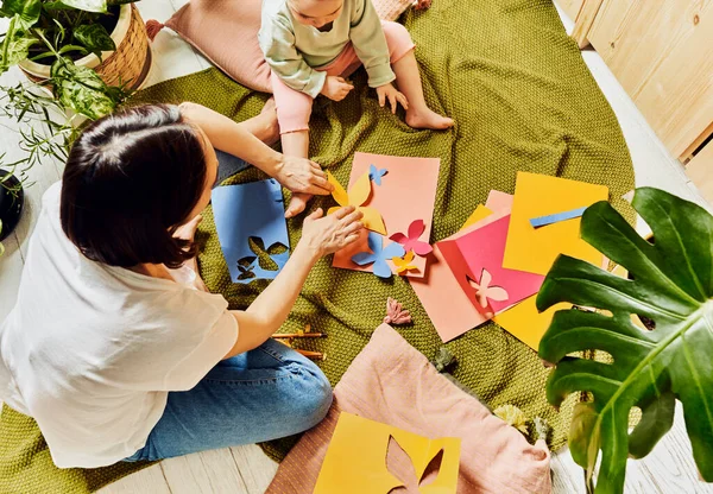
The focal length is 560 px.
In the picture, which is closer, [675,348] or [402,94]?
[675,348]

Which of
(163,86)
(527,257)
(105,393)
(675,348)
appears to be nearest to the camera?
(675,348)

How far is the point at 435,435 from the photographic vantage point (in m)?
1.05

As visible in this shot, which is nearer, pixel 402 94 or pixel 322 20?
pixel 322 20

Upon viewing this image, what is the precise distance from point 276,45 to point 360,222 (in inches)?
16.6

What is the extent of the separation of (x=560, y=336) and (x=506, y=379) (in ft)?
1.56

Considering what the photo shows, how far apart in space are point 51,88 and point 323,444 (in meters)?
0.96

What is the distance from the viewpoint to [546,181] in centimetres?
124

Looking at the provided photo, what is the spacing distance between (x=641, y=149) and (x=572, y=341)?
2.79ft

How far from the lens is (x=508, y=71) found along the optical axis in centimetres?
137

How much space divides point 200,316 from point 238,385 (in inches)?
9.8

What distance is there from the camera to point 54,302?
0.75m

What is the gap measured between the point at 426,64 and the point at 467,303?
2.03ft

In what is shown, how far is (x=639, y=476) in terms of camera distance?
1061mm

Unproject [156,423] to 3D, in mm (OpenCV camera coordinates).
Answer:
(-341, 300, 948)

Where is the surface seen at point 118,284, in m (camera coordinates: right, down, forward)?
(-0.32, 0.05, 0.74)

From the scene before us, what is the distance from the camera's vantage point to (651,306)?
0.65 m

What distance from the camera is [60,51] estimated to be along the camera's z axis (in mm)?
1066

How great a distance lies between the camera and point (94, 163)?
0.66 m

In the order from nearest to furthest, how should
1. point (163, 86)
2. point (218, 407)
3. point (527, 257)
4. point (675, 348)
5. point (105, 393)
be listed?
1. point (675, 348)
2. point (105, 393)
3. point (218, 407)
4. point (527, 257)
5. point (163, 86)

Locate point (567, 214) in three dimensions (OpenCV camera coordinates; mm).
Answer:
(454, -70, 1199)

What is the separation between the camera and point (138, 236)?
2.28 feet

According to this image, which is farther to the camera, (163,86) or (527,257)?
(163,86)
